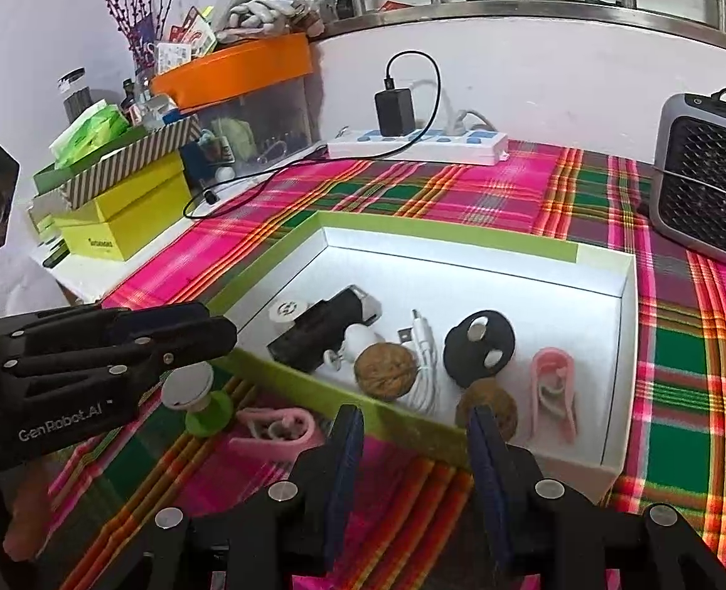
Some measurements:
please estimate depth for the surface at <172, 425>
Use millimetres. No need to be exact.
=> The surface at <172, 425> sits about 211 mm away.
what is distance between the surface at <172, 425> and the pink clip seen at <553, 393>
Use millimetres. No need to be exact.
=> I get 218 mm.
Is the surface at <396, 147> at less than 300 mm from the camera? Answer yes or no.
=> no
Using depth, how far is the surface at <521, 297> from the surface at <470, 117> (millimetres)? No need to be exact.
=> About 390 mm apart.
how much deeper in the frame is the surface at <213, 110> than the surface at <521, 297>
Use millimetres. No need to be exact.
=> Approximately 300 mm.
